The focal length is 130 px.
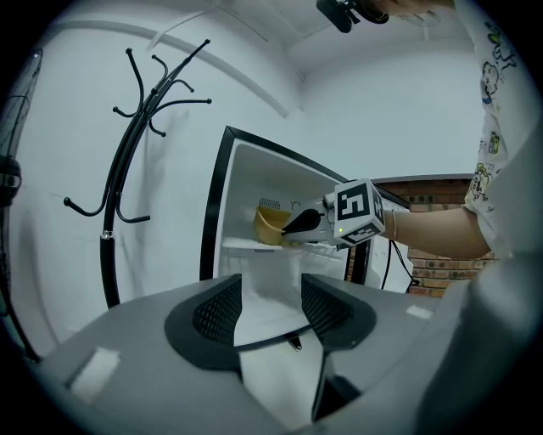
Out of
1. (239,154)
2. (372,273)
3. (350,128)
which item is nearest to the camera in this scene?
(239,154)

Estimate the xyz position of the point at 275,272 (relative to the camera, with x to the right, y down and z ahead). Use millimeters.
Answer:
(10, 221, 464)

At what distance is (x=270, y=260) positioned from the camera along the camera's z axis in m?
0.459

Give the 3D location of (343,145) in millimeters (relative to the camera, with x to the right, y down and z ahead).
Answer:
(521, -510, 810)

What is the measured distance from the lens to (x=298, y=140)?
1.015 metres

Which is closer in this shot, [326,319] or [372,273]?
[326,319]

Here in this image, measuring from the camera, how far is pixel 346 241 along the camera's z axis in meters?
0.190

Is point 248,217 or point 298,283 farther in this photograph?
point 298,283

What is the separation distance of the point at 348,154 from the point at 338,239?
876mm

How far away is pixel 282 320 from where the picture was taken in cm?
28.6

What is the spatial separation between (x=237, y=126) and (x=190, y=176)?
0.442 m

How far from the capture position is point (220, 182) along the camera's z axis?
195 millimetres

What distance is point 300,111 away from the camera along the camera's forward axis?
1.075 metres

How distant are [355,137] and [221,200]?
1024 millimetres

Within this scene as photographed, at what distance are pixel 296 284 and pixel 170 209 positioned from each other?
639mm

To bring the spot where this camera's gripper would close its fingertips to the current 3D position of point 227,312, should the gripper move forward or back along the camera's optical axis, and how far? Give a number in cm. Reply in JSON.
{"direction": "back", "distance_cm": 3.7}

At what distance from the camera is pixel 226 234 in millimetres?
388

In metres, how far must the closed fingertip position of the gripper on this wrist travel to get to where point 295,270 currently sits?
0.446

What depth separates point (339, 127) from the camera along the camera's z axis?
0.831 meters

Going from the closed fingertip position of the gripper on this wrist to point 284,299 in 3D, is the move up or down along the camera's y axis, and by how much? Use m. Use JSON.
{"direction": "down", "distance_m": 0.242}

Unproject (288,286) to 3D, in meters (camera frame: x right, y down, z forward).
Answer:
(0.063, 0.297, 0.482)

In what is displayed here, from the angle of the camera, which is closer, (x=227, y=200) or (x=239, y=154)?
(x=239, y=154)

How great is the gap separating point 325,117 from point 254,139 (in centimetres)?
112.0

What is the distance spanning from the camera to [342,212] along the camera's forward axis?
182 mm

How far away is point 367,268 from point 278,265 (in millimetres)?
308

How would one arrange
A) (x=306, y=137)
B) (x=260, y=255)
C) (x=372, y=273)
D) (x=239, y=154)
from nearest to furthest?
(x=239, y=154)
(x=372, y=273)
(x=260, y=255)
(x=306, y=137)

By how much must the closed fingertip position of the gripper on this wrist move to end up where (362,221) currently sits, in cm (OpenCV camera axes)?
(11.2, -4.4, 4.1)
